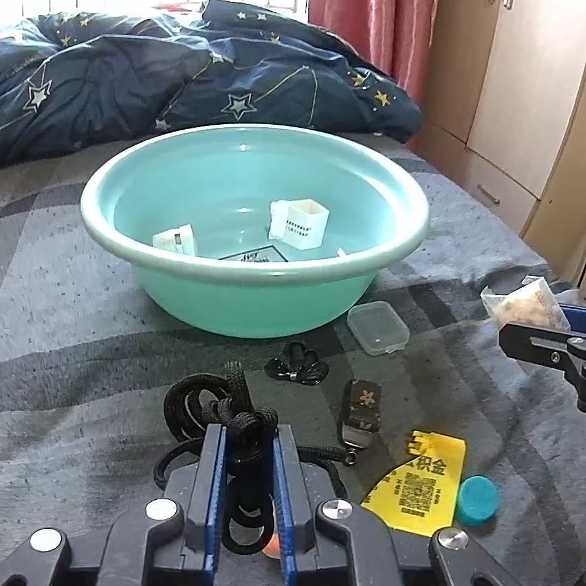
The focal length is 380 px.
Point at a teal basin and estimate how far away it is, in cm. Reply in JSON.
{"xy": [105, 185], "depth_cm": 27.5}
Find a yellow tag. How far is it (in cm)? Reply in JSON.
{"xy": [422, 480], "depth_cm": 19.8}
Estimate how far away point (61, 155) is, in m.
0.534
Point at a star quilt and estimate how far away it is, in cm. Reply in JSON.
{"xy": [99, 74], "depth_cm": 48.0}
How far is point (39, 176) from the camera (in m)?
0.480
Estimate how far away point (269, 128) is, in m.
0.360
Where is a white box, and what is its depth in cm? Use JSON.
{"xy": [302, 222], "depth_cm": 34.6}
